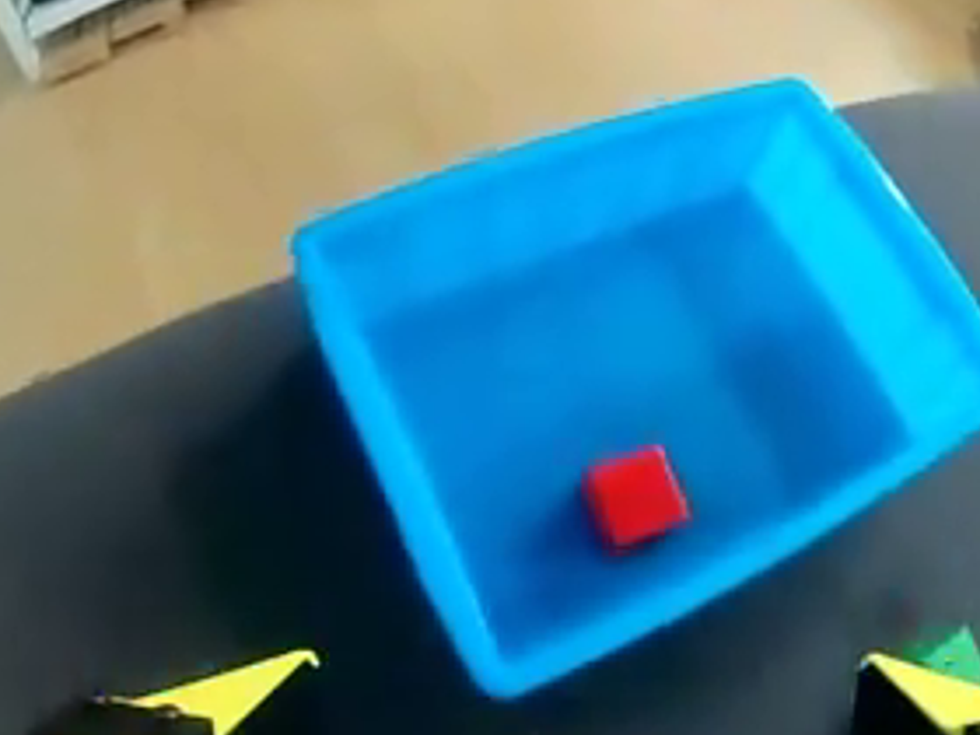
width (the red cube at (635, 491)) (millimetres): 34
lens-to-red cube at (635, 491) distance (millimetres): 255
